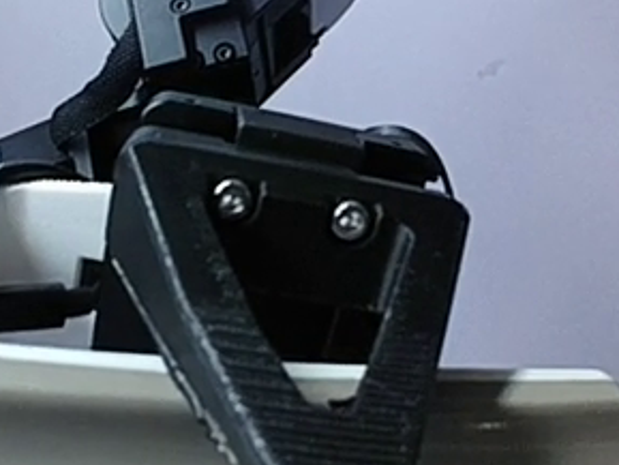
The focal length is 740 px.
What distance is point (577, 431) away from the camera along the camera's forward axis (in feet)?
0.384

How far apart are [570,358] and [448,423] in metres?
0.765

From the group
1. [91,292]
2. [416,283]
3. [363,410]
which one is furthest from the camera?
[91,292]

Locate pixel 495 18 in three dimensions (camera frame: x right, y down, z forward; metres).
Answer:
(0.167, -0.188, 0.619)

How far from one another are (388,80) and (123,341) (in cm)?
57.7

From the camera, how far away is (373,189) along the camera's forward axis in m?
0.131

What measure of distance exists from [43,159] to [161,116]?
0.108m

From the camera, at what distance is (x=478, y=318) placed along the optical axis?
2.671ft

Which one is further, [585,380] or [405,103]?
[405,103]

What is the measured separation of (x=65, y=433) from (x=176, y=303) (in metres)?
0.024

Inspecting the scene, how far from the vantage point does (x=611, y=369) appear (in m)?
0.803

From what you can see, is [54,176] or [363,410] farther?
[54,176]

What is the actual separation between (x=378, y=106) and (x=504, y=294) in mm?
255

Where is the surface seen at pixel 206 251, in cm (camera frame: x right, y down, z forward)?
(-1.5, 0.3, 10.8)

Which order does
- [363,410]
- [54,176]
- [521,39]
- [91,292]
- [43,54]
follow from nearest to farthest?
[363,410], [91,292], [54,176], [521,39], [43,54]

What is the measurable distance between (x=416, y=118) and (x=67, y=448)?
2.094 feet

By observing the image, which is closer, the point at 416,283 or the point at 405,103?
the point at 416,283

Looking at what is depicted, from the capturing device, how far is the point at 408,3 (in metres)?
0.632

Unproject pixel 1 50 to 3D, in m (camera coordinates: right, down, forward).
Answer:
(-0.349, -0.209, 0.770)

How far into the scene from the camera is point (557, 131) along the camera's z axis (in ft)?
2.179

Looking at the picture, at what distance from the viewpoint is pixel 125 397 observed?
9.1 cm

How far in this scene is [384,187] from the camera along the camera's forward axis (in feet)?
0.433

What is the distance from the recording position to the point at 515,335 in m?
0.813
